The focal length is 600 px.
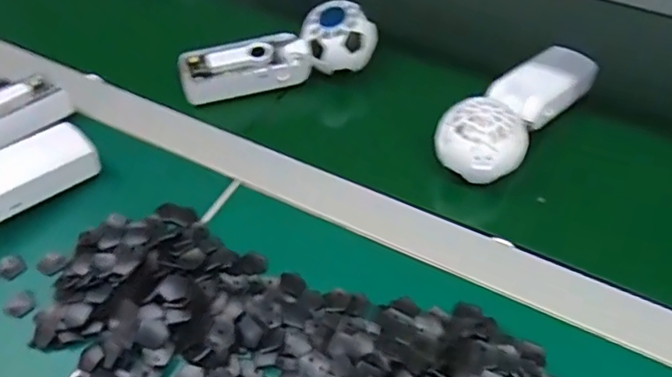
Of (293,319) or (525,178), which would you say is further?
(525,178)

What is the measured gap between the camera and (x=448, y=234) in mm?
625

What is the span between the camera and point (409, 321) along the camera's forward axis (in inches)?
14.92

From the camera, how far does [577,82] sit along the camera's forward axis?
1.638 ft

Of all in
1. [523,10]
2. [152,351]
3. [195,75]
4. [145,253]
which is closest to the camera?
[152,351]

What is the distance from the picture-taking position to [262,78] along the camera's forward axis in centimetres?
53.0

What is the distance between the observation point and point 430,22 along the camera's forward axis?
626 mm

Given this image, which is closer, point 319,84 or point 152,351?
point 152,351

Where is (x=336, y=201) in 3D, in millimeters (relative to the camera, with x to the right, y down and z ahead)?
(0, 13, 597)

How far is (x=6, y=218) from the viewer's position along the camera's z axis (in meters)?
0.421

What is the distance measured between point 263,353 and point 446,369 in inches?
4.35

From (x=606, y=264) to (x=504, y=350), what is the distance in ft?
0.513

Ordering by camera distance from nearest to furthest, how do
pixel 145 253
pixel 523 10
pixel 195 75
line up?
pixel 145 253, pixel 195 75, pixel 523 10

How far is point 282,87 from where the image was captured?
537mm

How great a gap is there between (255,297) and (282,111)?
208mm

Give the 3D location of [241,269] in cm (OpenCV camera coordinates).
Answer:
(-6.5, 5.6, 41.1)

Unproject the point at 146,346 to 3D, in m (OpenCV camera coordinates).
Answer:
(-0.117, 0.098, 0.365)

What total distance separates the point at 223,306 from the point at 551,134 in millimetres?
300

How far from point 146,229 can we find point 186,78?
6.20 inches

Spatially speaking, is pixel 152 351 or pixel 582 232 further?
pixel 582 232

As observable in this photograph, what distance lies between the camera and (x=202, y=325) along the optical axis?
376mm

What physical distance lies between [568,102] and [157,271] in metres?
0.348

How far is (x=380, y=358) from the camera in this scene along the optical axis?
1.164 feet
